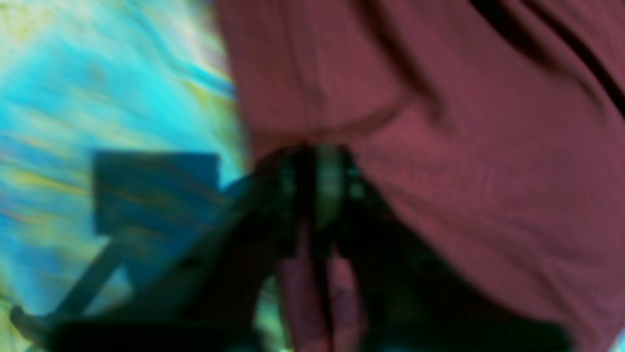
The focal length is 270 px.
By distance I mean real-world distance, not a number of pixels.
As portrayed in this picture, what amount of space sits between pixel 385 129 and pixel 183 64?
86 mm

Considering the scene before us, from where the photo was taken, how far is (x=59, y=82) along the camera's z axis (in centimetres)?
9.1

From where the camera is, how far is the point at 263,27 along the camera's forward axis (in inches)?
4.04

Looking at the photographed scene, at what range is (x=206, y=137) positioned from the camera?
0.326ft

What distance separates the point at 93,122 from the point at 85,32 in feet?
0.10

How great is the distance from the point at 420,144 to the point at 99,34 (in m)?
0.13

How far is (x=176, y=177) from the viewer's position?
10.1 centimetres

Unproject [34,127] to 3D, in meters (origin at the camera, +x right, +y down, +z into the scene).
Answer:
(-0.099, -0.018, 0.091)

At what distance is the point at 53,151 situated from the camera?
9.3 cm

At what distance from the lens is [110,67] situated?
0.09 m

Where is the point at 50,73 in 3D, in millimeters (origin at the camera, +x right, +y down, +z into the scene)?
(-93, -36, 90)

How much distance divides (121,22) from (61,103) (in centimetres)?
3.5

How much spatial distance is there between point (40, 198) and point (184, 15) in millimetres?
84

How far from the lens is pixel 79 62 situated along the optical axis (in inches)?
3.60

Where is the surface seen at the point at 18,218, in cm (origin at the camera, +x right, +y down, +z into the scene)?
(-10.8, 1.5, 9.3)

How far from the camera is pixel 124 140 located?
0.320 feet

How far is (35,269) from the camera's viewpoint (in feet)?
0.32

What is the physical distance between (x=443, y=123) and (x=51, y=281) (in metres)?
0.17
